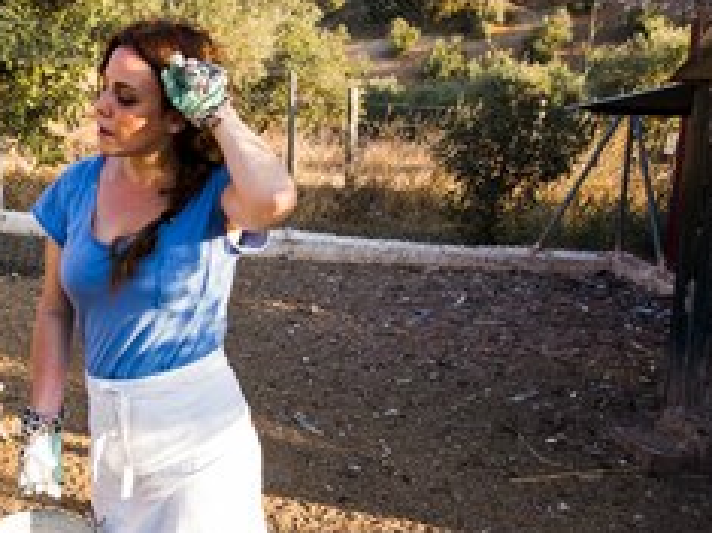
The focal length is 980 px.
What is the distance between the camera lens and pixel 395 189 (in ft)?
44.2

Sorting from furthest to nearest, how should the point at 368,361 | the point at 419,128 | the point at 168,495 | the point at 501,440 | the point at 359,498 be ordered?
the point at 419,128, the point at 368,361, the point at 501,440, the point at 359,498, the point at 168,495

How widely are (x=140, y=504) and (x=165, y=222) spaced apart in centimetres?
76

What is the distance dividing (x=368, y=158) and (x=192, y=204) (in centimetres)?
1187

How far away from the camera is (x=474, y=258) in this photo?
1090 centimetres

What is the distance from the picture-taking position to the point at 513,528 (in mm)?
5085

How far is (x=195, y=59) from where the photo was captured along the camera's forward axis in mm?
2334

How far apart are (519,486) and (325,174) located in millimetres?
9148

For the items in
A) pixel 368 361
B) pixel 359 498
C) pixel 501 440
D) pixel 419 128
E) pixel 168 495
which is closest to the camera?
pixel 168 495

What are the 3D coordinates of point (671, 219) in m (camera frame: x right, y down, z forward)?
(2.98, -0.44, 10.64)

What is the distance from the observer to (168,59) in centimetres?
231

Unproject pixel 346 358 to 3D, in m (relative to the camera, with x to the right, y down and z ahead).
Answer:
(-0.10, 0.71, 7.65)

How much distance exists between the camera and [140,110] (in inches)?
90.9

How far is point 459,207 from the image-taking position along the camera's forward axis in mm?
12574

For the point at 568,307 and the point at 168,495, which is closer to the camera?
the point at 168,495

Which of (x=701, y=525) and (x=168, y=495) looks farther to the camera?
(x=701, y=525)

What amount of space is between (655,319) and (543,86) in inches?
214

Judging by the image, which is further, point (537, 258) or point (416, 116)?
point (416, 116)

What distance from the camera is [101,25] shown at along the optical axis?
12.5 m

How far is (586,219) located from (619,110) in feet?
9.69

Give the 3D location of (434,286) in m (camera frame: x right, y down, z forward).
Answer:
(0.71, 0.20, 10.06)

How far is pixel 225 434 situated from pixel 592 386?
525 centimetres

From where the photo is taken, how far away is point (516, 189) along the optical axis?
1264cm
